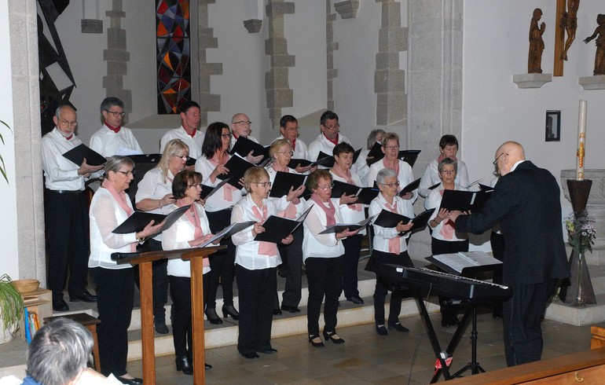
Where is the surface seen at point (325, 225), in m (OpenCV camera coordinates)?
(0.18, 0.25, 5.79)

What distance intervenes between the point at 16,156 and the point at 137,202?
89cm

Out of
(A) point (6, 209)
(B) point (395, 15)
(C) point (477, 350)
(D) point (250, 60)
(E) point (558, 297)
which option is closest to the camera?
(A) point (6, 209)

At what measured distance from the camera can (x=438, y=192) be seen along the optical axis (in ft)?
21.0

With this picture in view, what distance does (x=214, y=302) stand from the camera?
20.0 feet

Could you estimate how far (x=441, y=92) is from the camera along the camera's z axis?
7.56 m

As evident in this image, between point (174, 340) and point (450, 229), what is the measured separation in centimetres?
249

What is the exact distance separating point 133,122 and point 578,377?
9360 mm

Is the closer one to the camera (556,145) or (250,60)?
(556,145)

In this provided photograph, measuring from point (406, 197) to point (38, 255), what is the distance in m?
3.09

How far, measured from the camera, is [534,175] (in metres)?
4.58

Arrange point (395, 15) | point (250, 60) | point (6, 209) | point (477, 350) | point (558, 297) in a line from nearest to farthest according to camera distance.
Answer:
point (6, 209) < point (477, 350) < point (558, 297) < point (395, 15) < point (250, 60)

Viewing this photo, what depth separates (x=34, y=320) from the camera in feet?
14.9

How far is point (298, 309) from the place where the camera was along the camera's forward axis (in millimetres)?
6504

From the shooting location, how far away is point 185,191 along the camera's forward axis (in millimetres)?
4871

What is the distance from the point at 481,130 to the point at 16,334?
4900 millimetres

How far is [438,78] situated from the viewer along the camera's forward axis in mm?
7582

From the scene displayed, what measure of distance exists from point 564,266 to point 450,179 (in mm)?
1761

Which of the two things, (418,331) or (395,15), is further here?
(395,15)

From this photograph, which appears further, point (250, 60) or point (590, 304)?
point (250, 60)

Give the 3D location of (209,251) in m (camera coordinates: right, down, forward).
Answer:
(-0.53, 0.34, 4.38)

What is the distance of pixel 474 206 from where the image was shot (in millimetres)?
5637

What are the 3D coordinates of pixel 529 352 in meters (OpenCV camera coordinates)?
(1.37, 0.97, 4.64)
